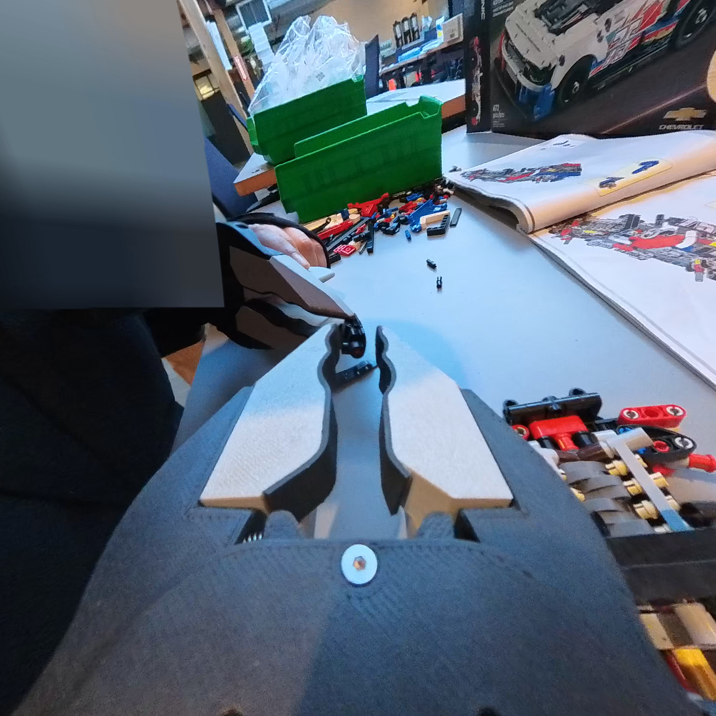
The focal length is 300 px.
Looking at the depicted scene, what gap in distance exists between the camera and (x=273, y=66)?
684 millimetres

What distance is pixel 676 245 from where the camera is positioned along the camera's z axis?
0.24 metres

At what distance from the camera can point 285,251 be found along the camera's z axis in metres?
0.22

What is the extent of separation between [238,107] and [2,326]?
18.338 feet

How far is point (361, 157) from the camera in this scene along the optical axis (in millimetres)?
487

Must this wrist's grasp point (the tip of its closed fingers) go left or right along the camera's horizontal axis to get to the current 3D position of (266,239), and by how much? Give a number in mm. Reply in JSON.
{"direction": "left", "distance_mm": 67}

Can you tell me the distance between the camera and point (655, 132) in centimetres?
38.9

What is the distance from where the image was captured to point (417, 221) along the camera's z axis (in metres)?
0.41

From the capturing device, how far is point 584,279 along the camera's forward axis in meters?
0.24

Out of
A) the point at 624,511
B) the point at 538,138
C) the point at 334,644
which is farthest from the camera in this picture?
the point at 538,138

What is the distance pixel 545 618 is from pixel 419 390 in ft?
0.19

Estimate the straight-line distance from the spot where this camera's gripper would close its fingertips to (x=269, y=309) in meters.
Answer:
0.10

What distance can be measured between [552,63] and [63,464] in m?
0.76

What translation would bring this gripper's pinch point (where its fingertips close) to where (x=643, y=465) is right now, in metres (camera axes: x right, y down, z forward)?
(0.111, 0.056, -0.036)

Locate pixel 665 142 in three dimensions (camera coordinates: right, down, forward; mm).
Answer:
(322, -226, 315)

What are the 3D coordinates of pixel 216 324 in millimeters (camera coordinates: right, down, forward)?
(-119, -28, 253)

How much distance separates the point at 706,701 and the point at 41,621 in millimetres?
257

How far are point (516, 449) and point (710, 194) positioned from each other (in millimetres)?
372

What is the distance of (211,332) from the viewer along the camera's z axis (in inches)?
14.91

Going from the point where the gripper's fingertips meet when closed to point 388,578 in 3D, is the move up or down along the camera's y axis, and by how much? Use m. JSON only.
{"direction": "down", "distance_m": 0.049}

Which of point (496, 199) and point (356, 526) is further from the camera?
point (496, 199)

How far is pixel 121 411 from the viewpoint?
0.22 m

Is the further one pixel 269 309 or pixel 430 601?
pixel 269 309

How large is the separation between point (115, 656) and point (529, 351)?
0.24m

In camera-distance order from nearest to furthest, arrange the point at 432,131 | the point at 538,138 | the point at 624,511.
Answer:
1. the point at 624,511
2. the point at 432,131
3. the point at 538,138

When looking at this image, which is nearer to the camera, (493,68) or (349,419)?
(349,419)

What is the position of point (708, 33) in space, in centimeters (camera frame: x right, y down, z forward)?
(36.8, -34.1, 31.6)
